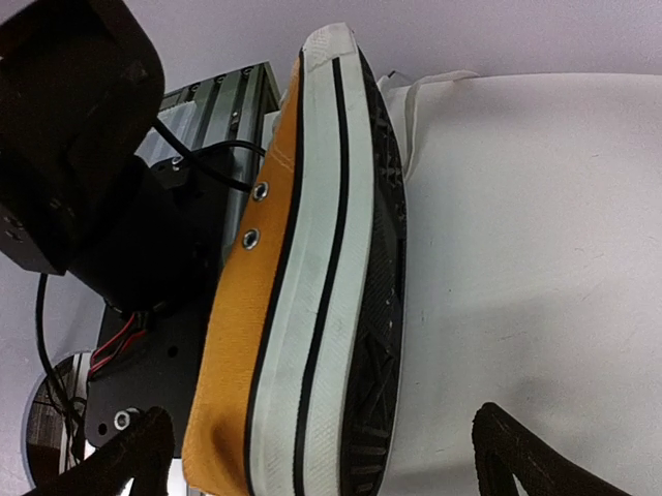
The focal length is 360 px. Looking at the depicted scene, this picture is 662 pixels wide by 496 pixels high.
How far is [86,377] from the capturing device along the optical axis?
0.163 metres

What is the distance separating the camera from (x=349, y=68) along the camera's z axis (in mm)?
146

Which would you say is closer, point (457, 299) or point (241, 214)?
point (457, 299)

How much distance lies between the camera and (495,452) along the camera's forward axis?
78 mm

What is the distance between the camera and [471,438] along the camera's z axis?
125 millimetres

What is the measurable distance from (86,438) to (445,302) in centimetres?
19.3

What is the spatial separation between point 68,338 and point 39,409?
5.2 cm

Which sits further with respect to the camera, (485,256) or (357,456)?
(485,256)

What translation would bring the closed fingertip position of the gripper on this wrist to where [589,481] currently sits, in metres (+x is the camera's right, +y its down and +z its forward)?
(0.053, -0.003, -0.045)

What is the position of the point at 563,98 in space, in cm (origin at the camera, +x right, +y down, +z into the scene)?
(19.7, -12.3, 22.9)

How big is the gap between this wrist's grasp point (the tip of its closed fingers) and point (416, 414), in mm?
60

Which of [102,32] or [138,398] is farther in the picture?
[138,398]

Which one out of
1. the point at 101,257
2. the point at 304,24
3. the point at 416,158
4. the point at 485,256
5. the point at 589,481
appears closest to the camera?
the point at 589,481

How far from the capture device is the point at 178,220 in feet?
0.524

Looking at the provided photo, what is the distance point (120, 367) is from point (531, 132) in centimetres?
29.1

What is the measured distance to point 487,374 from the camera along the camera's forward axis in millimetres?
139

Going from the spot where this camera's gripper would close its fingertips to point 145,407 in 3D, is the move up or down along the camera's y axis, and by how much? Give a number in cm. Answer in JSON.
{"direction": "down", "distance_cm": 2.1}

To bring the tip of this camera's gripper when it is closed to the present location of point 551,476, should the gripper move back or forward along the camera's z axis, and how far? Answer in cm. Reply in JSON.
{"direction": "back", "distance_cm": 4.0}

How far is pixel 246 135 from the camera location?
0.247 m

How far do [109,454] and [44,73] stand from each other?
0.334 ft

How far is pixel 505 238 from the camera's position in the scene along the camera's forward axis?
0.174 metres

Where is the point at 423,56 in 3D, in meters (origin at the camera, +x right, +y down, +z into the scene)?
(0.087, -0.167, 0.270)

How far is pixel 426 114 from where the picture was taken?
0.244 metres

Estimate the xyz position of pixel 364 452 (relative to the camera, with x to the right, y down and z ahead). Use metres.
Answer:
(0.013, 0.063, 0.097)

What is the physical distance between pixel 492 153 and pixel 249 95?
194 millimetres

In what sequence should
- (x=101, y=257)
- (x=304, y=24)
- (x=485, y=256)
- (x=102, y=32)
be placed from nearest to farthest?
(x=102, y=32)
(x=101, y=257)
(x=485, y=256)
(x=304, y=24)

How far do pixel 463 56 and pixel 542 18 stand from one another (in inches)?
3.40
